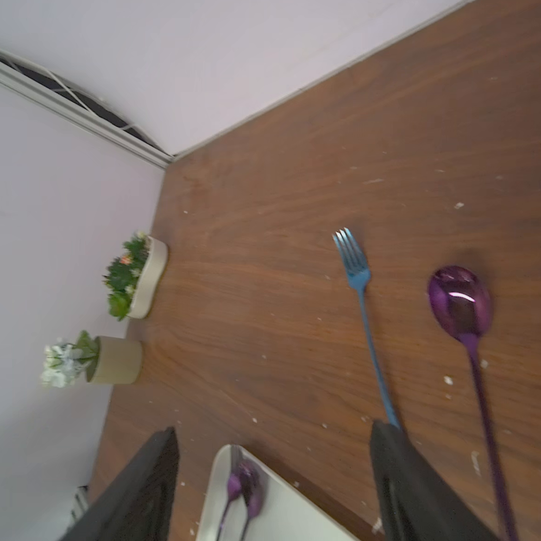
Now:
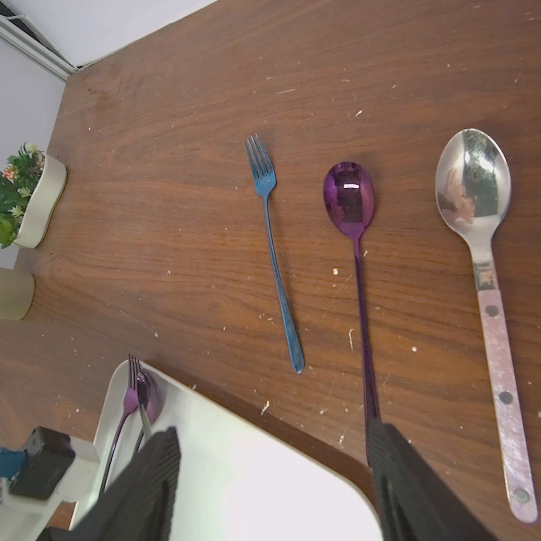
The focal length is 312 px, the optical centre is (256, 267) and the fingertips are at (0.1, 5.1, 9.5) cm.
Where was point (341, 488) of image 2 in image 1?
out of view
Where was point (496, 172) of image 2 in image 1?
out of view
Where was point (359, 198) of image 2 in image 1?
[472, 308]
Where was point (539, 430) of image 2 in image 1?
out of view
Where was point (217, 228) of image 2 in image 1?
[309, 317]
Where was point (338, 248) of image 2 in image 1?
[449, 354]
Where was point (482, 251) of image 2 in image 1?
out of view
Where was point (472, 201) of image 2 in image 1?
out of view
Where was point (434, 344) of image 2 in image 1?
out of view
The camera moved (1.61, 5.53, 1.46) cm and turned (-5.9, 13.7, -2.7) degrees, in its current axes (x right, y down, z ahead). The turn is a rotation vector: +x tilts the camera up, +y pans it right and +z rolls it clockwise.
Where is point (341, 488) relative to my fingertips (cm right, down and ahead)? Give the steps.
In image 1: out of view, so can't triangulate
Depth by eye ≈ 21.2 cm
Right of the camera ≈ 5.7 cm
Down from the camera ≈ 14.0 cm
From the fingertips = (right, down, depth) − fingertips = (5.7, 14.0, 21.2) − (0.1, 5.1, 9.5) = (5.6, 8.9, 11.7) cm
Is that point where the fingertips would close? no
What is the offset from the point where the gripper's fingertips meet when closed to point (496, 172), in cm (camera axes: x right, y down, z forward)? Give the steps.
In image 1: out of view, so can't triangulate
Depth by eye ≈ 18.5 cm
Right of the camera ≈ 14.2 cm
Down from the camera ≈ -5.3 cm
From the fingertips = (right, down, depth) − fingertips = (14.2, -5.3, 18.5) − (0.1, 5.1, 9.5) = (14.1, -10.4, 9.0) cm
Is that point where the fingertips would close? no
